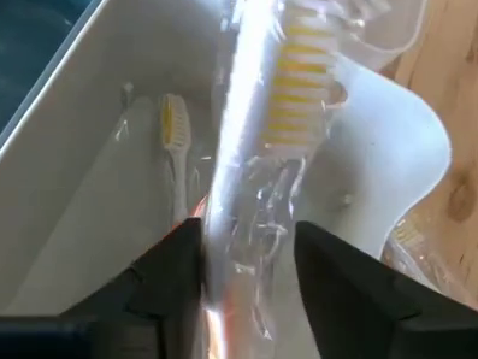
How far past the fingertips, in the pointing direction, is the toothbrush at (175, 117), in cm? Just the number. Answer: 10
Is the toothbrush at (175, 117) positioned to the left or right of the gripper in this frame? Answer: left
